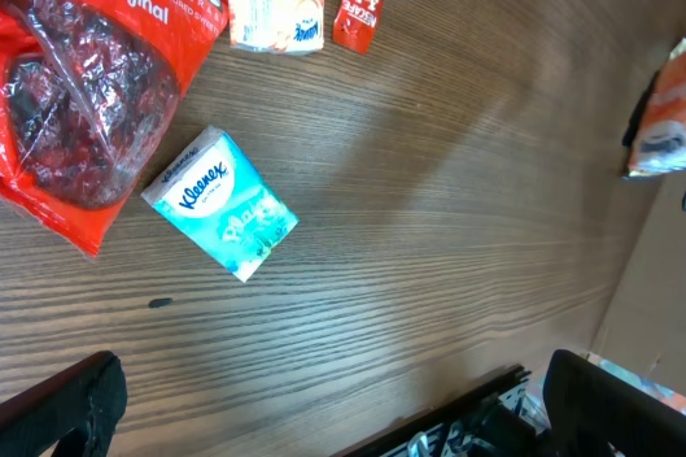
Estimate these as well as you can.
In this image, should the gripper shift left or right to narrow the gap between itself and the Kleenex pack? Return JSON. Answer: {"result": "left"}
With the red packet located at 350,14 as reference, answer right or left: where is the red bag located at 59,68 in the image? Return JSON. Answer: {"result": "left"}
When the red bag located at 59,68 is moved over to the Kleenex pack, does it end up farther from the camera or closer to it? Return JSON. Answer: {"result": "farther"}
